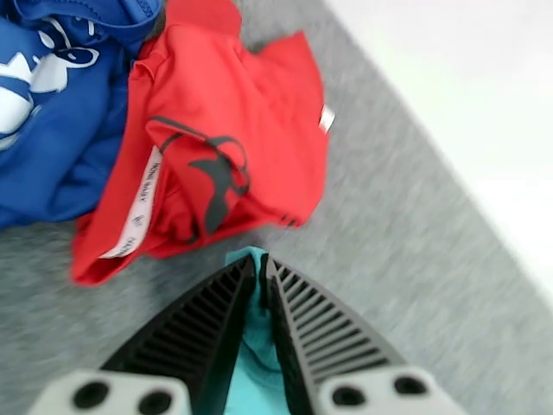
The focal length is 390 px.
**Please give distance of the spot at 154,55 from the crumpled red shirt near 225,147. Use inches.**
approx 2.4in

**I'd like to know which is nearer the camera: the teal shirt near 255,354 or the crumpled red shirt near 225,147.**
The teal shirt is closer.

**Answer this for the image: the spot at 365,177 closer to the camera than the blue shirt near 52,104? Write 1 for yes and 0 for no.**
0

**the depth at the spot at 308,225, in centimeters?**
Somewhere near 27.0cm.

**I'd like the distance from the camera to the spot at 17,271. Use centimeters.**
Estimated at 19.3cm.

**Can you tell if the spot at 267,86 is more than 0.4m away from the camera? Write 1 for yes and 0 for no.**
0

